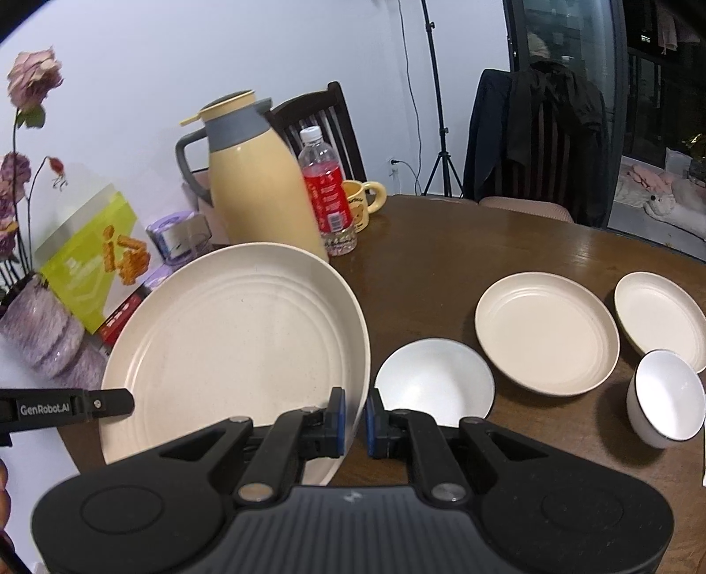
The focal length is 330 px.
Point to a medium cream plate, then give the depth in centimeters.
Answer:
(546, 331), 36.8 centimeters

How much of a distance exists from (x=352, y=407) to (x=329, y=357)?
0.116 ft

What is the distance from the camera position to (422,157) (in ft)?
5.136

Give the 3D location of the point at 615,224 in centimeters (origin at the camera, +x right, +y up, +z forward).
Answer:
(176.9, 64.2, 164.7)

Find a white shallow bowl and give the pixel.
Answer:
[435, 380]

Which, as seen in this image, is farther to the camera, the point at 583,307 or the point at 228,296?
the point at 583,307

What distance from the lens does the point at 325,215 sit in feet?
1.642

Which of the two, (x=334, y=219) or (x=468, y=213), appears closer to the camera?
(x=334, y=219)

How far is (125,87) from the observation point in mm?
407

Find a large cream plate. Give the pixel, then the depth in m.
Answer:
(233, 349), 0.190 m

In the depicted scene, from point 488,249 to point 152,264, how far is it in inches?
24.06

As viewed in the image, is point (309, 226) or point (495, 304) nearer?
point (495, 304)

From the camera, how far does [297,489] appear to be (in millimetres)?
56

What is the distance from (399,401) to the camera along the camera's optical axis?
0.321 m

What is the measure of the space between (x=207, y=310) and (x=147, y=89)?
0.632 m

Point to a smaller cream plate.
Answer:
(662, 322)

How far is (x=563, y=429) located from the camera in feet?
0.934

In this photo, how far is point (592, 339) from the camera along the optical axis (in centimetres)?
33.8

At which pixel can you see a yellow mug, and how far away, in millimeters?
(362, 203), 578 millimeters

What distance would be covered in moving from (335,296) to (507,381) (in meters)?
0.258

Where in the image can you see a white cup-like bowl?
[666,398]

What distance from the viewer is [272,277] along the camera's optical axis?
20.5 cm

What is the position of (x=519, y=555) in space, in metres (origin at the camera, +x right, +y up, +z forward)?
(0.025, -0.037, 0.036)
